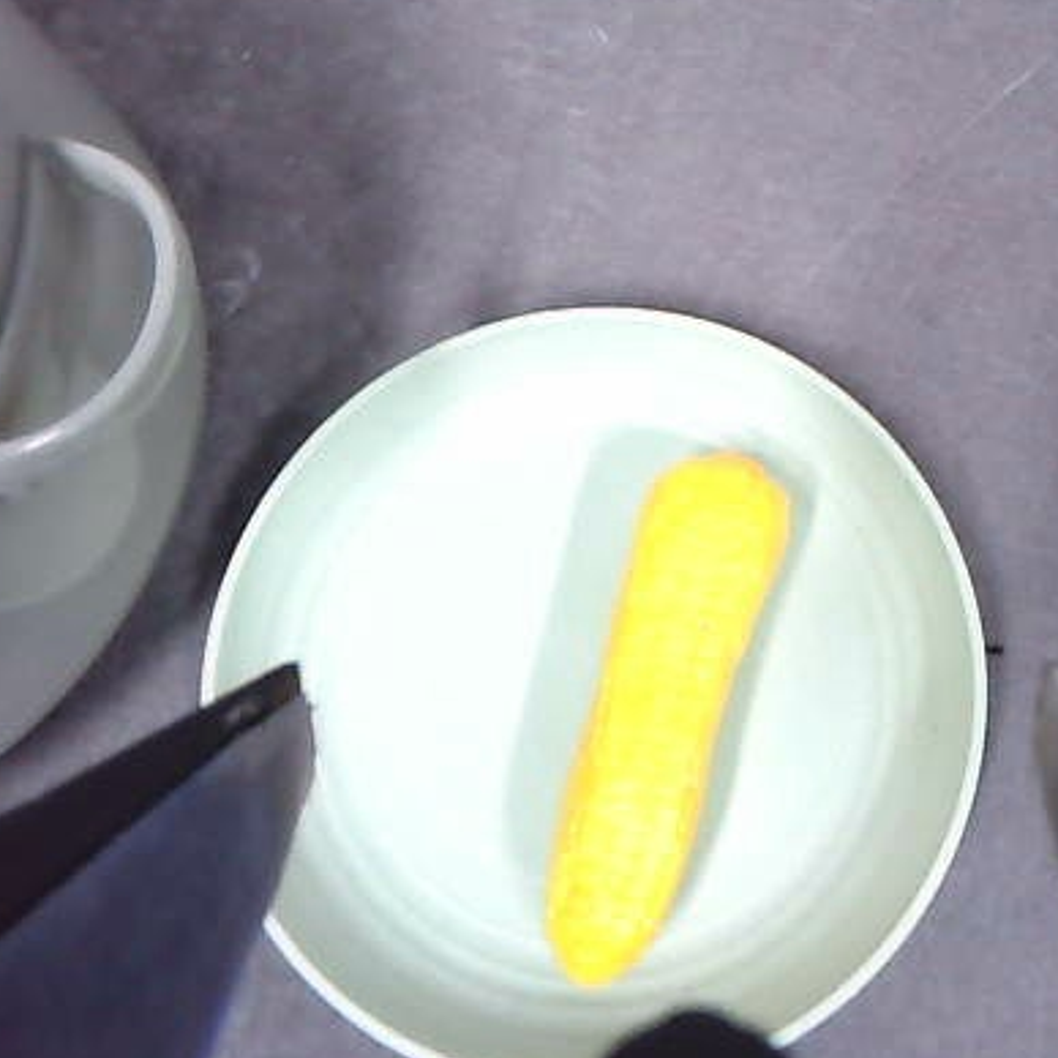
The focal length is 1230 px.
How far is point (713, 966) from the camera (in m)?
0.314
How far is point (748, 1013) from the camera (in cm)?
30.3
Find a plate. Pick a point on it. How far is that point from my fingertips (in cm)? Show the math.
Where the fingertips would meet: pixel (675, 694), depth ~ 13.4 cm
Plate: pixel (410, 628), depth ~ 34.2 cm
Forward = object depth - fingertip depth = 34.2 - 13.4 = 20.8 cm
Right of the fingertips ~ -7.4 cm
Down from the fingertips ~ 2.2 cm
Straight-line distance = sqrt(forward**2 + right**2 + down**2) = sqrt(20.8**2 + (-7.4)**2 + 2.2**2) = 22.2 cm
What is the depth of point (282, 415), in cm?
36.5
